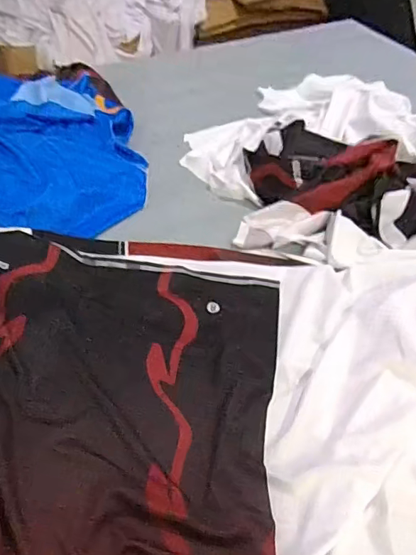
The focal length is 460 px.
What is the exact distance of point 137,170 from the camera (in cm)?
87.1

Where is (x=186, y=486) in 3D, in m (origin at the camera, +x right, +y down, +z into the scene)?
(-0.022, 0.216, 0.432)

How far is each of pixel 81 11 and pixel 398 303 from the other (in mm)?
1650

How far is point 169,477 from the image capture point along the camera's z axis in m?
0.44

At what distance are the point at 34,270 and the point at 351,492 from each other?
1.593 feet

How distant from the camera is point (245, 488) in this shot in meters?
0.44

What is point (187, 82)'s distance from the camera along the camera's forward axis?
1.25m

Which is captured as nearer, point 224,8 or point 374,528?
point 374,528

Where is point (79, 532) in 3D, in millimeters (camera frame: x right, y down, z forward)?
(-124, 245, 382)

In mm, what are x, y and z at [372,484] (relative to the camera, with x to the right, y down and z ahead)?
(169, 215, 452)

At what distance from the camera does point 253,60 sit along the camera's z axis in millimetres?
1341

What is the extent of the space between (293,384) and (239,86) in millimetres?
906

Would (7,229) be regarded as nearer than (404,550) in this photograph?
No

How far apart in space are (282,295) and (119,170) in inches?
14.85

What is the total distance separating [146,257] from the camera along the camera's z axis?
70.1cm

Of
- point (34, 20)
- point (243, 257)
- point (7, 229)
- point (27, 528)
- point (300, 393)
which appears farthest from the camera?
point (34, 20)

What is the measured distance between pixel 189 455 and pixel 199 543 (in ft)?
0.32

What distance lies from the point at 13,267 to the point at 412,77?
1114 millimetres

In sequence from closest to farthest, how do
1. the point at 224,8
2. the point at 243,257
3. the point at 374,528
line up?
the point at 374,528 → the point at 243,257 → the point at 224,8

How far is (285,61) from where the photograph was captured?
1.35m

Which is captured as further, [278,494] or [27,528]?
[278,494]

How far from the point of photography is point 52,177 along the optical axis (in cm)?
75.0

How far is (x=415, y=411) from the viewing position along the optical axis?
0.51 metres
